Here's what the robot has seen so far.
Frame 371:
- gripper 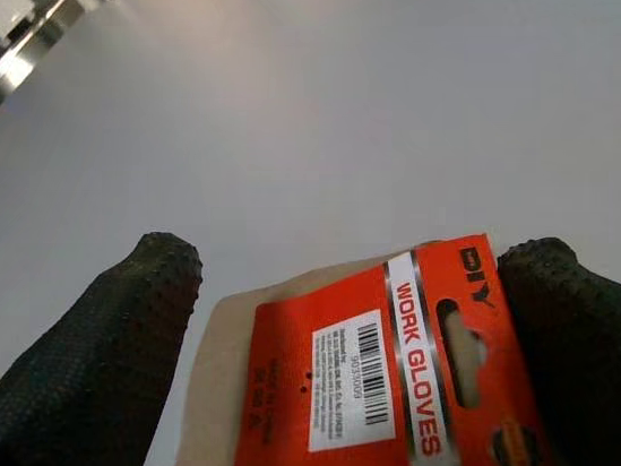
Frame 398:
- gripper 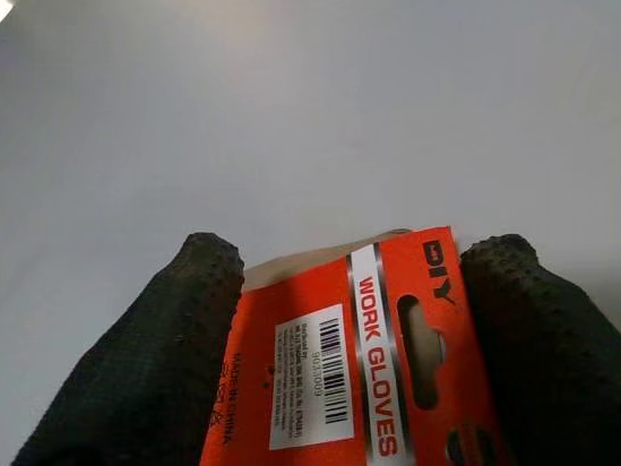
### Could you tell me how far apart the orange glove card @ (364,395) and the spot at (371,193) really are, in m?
0.061 m.

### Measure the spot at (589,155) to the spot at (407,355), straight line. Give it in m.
0.065 m.

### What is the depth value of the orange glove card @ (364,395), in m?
0.091 m.

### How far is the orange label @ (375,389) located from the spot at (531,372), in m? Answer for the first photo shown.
0.030 m.

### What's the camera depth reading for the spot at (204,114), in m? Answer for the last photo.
0.201 m.

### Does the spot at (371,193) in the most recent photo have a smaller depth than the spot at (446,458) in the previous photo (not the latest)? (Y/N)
N.

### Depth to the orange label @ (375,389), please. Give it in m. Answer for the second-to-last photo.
0.093 m.

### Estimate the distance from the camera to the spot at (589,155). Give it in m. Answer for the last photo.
0.105 m.

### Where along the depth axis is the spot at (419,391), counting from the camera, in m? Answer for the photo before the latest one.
0.086 m.

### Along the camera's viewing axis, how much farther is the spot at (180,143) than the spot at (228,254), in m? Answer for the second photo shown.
0.098 m.

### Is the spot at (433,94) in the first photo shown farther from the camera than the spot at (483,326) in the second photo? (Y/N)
Y.

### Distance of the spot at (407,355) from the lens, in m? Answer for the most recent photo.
0.090 m.

